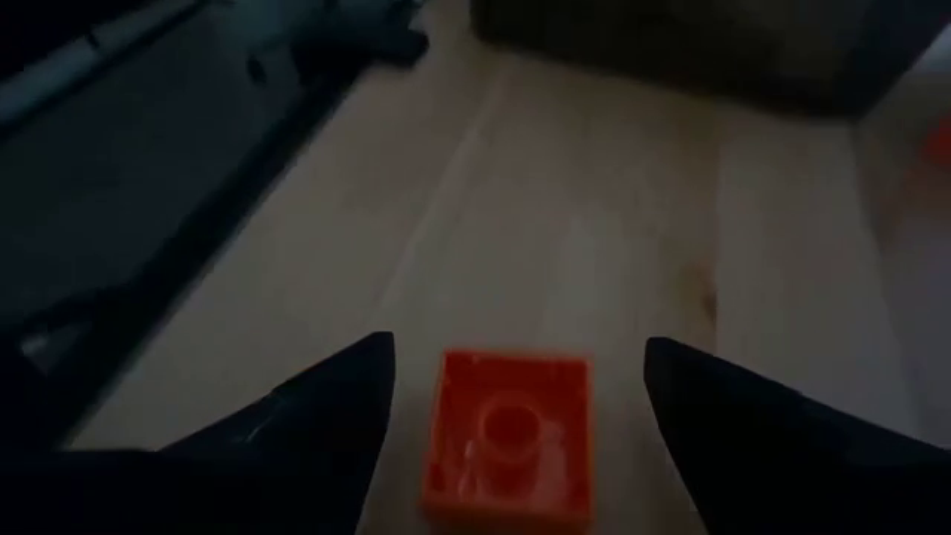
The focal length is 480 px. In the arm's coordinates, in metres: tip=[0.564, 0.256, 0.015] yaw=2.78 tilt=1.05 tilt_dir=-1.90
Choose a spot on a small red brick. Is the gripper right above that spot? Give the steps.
Small red brick: at (507, 436)
Going straight down, the gripper lands at: (525, 384)
Error right in the image: about -0.005 m
Error up in the image: about -0.020 m
Image right, in the arm's axes = (cos(yaw), sin(yaw)) = (cos(2.78), sin(2.78)) = (-0.935, 0.354)
Image up, in the arm's axes = (-sin(yaw), cos(yaw)) = (-0.354, -0.935)
Move = error right * image right + error up * image up = -0.005 * (-0.935, 0.354) + (-0.020) * (-0.354, -0.935) = (0.012, 0.017) m
Target = tip + move = (0.564, 0.256) + (0.012, 0.017) = (0.576, 0.273) m
Length of the move = sqrt(0.012^2 + 0.017^2) = 0.021 m
Lined up (within 0.02 m)? 0.021 >= 0.02, so no
